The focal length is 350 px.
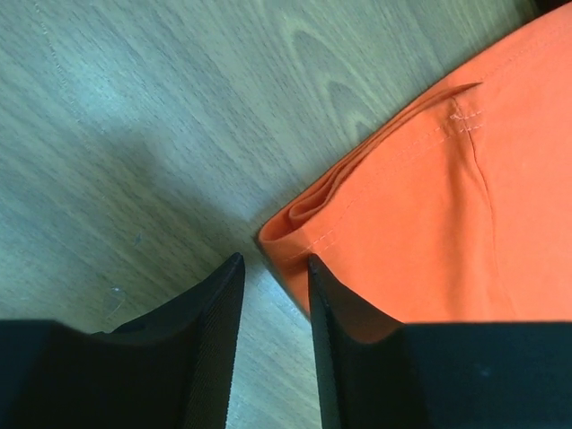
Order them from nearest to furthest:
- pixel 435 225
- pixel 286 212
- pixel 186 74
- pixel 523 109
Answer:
pixel 186 74
pixel 286 212
pixel 435 225
pixel 523 109

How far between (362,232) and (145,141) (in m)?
0.10

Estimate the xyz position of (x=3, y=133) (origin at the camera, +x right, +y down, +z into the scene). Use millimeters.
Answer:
(-90, -26, 112)

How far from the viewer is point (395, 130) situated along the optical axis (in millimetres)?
175

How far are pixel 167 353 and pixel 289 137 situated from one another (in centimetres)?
11.7

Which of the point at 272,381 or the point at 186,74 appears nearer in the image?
the point at 186,74

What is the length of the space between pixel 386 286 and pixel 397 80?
0.11m

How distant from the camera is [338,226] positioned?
0.538 feet

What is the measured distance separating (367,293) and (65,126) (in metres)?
0.15

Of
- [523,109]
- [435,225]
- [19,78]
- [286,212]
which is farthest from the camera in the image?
[523,109]

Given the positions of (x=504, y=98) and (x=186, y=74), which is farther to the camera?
(x=504, y=98)

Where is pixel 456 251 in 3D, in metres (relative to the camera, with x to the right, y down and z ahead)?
(0.100, 0.022, 0.203)

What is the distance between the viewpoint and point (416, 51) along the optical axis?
0.581ft

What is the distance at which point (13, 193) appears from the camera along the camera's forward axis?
0.379 feet

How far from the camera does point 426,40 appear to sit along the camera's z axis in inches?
7.06

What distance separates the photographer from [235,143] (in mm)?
145

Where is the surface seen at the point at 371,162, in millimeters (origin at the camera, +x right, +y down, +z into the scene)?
(41, -25, 170)

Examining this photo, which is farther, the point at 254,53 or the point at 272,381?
the point at 272,381

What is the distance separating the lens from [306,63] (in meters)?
0.15

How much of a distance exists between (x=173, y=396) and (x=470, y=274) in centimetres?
19.8

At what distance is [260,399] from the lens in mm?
168

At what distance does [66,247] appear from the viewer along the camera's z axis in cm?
12.4

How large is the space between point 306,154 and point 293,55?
1.67 inches
